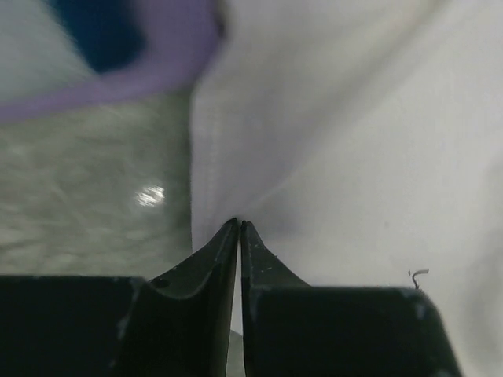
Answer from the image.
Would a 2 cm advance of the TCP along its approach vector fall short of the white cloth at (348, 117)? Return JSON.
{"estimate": true}

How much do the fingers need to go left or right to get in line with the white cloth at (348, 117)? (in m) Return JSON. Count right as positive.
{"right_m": 0.049}

